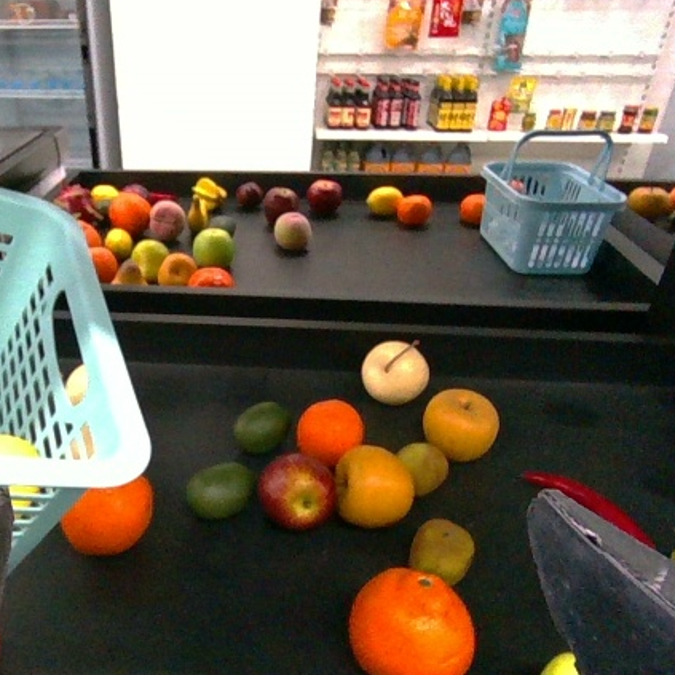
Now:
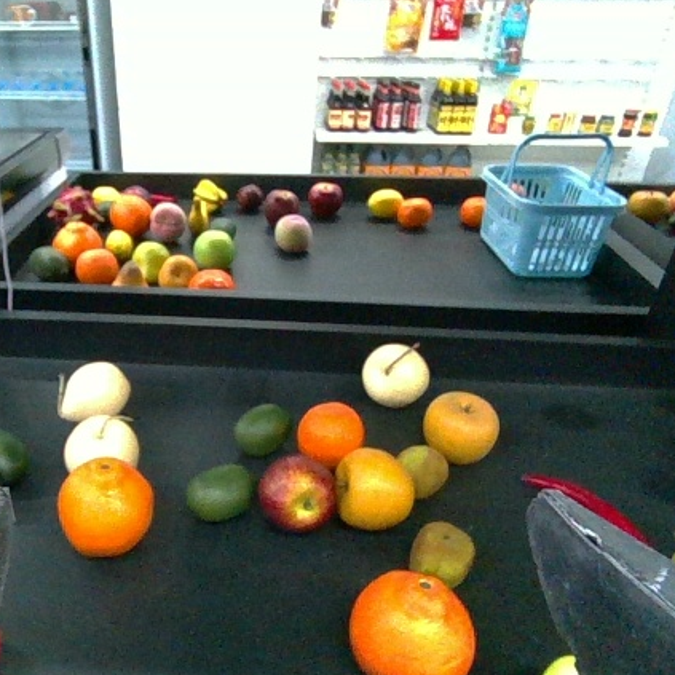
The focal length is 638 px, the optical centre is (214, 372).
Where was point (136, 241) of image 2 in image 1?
[135, 239]
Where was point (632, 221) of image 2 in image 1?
[632, 217]
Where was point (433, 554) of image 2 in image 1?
[432, 551]
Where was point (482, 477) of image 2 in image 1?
[482, 474]
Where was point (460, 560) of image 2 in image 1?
[459, 558]
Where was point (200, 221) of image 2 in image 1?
[199, 219]
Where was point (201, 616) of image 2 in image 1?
[201, 614]
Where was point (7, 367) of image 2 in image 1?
hidden
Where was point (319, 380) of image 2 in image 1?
[319, 378]
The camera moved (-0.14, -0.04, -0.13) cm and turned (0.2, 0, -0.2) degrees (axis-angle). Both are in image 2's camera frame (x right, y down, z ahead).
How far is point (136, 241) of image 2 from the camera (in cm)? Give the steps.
Same point in image 1: (135, 239)
Lens distortion: small
Corrected for the turn = (135, 239) rotated by (-0.2, 0, 0.2) degrees = (136, 241)
Parallax in x = 136 − 136 = 0 px, too small to triangulate
Estimated depth ≈ 140.6 cm
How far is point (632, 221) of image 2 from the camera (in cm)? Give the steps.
Same point in image 1: (632, 217)
Lens distortion: small
Corrected for the turn = (632, 217) rotated by (-0.2, 0, 0.2) degrees = (632, 221)
Parallax in x = 632 − 632 = 0 px, too small to triangulate
Estimated depth ≈ 139.5 cm
